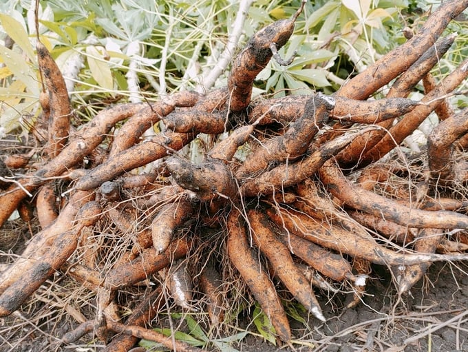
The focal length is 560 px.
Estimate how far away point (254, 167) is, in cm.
109.6
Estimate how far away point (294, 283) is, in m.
1.099
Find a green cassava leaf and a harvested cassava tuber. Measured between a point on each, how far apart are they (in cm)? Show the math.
Green cassava leaf: at (99, 68), depth ≈ 130.8 cm
Harvested cassava tuber: at (255, 276), depth ≈ 111.7 cm
Gap across the image ≈ 57.4 cm
Depth gap = 130.8 − 111.7 = 19.1 cm
Distance = √(gap across the image² + depth gap²) = √(57.4² + 19.1²) = 60.5 cm
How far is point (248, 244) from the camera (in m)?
1.142
